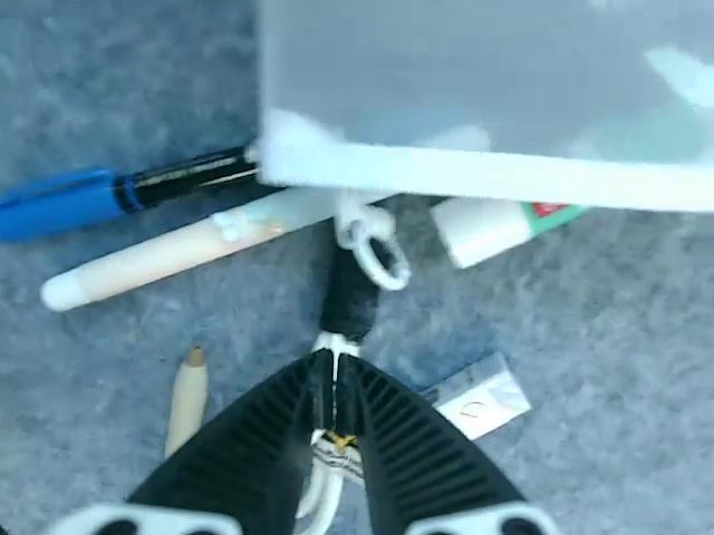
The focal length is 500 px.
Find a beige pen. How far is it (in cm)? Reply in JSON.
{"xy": [190, 398], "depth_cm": 16.5}
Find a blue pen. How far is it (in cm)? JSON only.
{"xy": [70, 201], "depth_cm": 14.4}
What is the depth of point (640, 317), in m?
0.162
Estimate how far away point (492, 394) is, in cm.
15.3
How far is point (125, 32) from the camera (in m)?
0.140
